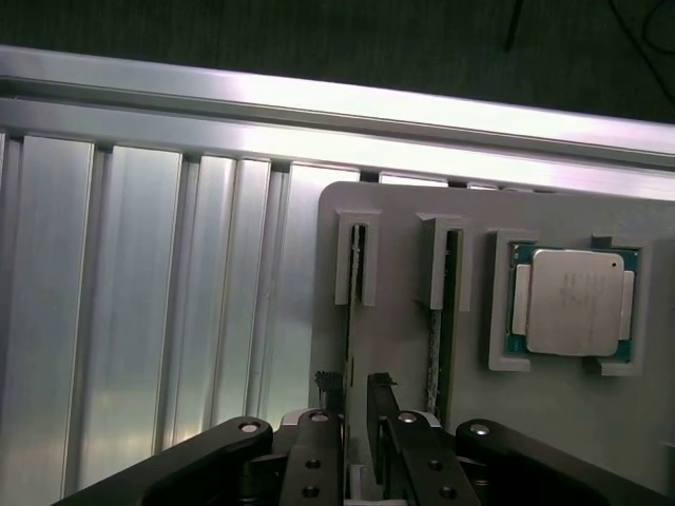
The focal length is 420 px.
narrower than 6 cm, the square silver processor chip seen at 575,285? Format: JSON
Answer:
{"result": true}
